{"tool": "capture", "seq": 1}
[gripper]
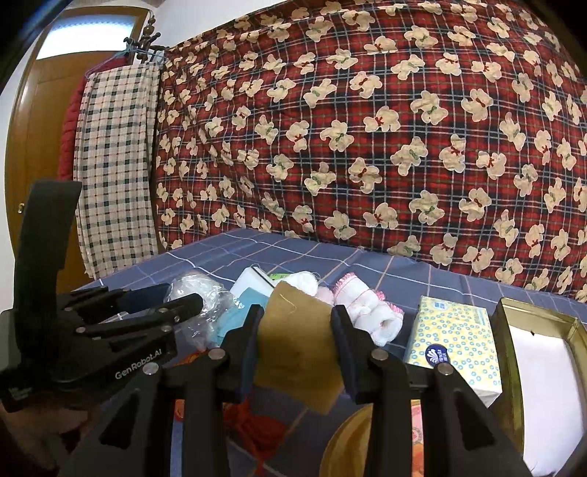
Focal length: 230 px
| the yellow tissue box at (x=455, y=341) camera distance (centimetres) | 15 |
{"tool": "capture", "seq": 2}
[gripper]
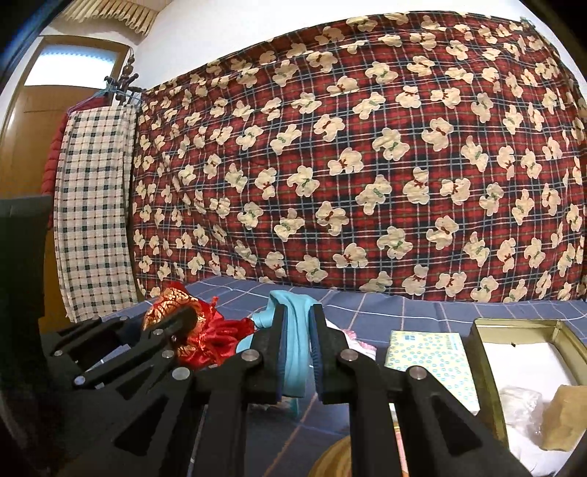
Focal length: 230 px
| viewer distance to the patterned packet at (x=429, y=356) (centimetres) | 18 |
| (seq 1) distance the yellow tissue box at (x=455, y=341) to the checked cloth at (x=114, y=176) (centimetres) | 111 |
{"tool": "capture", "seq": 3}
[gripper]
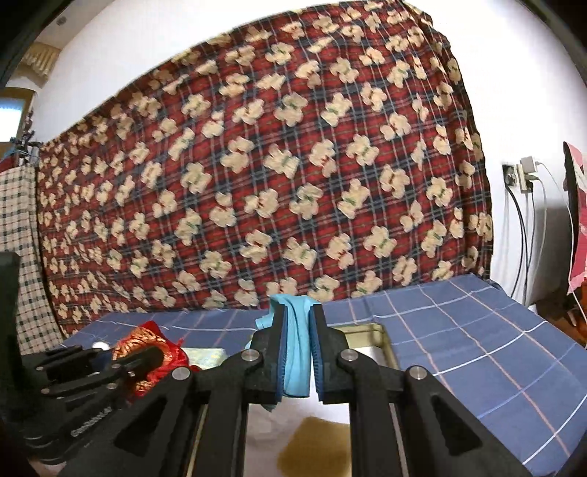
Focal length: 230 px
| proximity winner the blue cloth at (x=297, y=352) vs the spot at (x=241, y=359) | spot at (x=241, y=359) |
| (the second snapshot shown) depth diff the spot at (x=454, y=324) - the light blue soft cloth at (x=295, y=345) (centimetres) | 21 |
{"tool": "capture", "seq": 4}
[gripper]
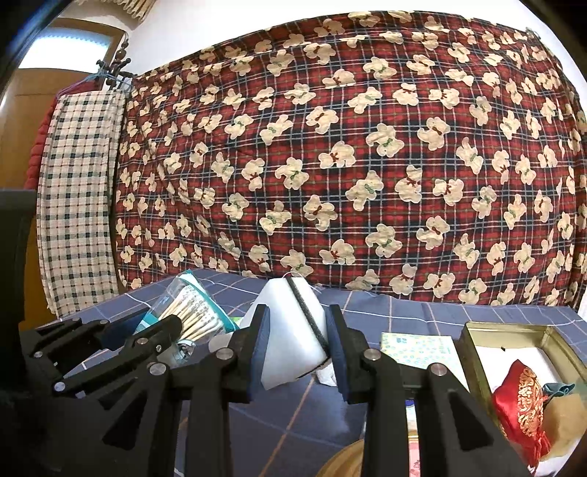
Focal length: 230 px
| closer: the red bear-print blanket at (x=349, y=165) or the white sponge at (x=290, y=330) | white sponge |
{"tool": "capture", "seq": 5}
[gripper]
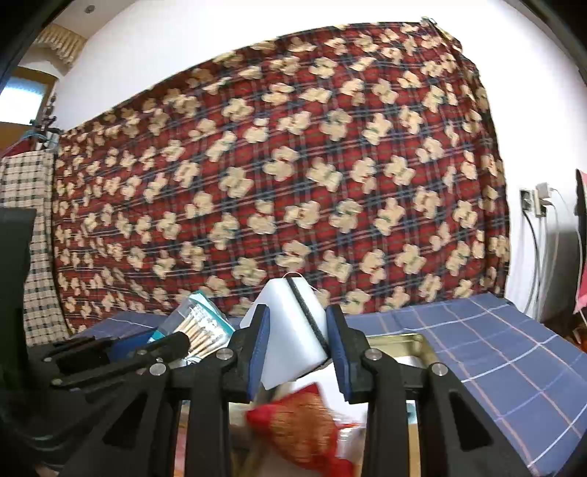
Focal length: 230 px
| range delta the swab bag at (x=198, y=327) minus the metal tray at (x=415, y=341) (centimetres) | -13 |
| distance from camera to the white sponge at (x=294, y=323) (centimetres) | 11 |
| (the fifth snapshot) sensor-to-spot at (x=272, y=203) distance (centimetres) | 48 |
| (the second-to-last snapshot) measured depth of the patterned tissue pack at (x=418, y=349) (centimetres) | 19 |
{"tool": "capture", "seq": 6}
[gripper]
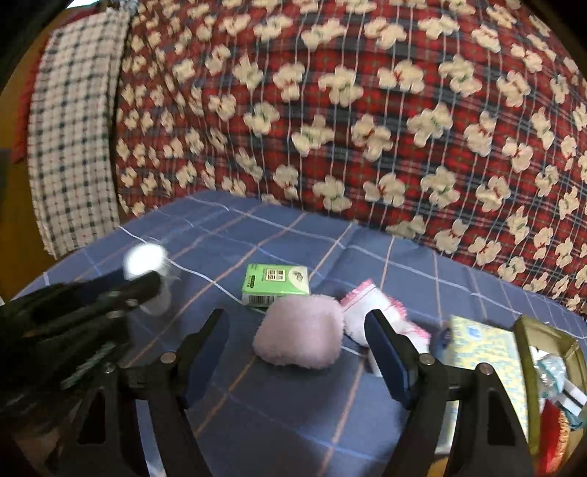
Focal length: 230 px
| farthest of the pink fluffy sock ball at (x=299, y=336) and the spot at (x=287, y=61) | spot at (x=287, y=61) |
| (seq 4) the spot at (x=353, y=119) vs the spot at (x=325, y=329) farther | spot at (x=353, y=119) |
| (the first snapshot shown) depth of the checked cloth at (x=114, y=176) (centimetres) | 67 |
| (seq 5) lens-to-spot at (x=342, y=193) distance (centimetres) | 48 |
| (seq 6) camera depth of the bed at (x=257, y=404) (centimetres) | 14 |
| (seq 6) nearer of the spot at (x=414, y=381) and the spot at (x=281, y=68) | spot at (x=414, y=381) |
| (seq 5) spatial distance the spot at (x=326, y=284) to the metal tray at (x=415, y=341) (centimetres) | 26 |
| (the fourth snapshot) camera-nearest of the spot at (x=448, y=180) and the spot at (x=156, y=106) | spot at (x=448, y=180) |
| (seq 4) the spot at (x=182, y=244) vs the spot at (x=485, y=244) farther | spot at (x=182, y=244) |
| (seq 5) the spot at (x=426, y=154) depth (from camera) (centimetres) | 44 |
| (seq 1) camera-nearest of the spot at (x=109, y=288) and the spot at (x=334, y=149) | spot at (x=109, y=288) |
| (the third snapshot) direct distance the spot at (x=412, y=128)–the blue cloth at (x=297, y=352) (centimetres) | 53 |
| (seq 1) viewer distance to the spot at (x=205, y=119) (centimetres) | 59 |
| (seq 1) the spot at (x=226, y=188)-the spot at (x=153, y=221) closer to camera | spot at (x=226, y=188) |
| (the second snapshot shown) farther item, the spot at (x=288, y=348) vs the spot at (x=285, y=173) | spot at (x=285, y=173) |
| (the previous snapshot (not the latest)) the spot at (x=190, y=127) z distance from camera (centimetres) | 48 |
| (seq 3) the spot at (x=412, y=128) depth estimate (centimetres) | 42 |
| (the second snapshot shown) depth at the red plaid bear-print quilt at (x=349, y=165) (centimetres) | 44 |
